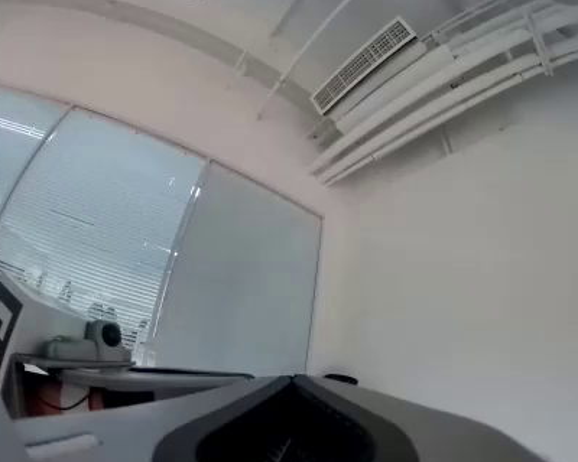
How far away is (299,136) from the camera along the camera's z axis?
7.313 feet

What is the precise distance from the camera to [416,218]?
5.008 feet

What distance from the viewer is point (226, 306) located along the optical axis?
4.269 feet

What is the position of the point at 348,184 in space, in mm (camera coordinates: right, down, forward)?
(659, -531, 2393)

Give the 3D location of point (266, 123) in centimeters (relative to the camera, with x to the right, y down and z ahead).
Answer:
(-21.2, -103.3, 203.6)

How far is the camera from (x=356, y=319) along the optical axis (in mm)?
1636

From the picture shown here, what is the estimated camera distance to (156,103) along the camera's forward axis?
1500mm

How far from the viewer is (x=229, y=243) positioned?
4.796ft

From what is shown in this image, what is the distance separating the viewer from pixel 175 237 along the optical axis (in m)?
1.287

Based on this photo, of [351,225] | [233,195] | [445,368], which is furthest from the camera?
[351,225]

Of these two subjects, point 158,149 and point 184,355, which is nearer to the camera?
point 184,355

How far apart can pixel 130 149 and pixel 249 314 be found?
1386 millimetres

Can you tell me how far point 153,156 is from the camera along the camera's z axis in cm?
136.8

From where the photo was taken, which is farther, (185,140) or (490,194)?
(185,140)

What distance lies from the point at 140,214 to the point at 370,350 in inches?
71.97

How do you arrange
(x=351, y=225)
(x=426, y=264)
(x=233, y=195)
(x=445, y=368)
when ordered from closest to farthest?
(x=445, y=368) < (x=426, y=264) < (x=233, y=195) < (x=351, y=225)

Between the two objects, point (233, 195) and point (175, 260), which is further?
point (233, 195)

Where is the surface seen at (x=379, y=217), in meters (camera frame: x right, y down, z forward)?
(0.797, -0.137, 1.868)

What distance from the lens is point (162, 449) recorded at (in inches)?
1.63

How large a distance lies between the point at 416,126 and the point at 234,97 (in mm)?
1577

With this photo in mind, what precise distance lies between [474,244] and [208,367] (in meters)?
1.786

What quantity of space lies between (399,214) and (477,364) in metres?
1.217

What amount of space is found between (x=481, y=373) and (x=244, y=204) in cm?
184.8
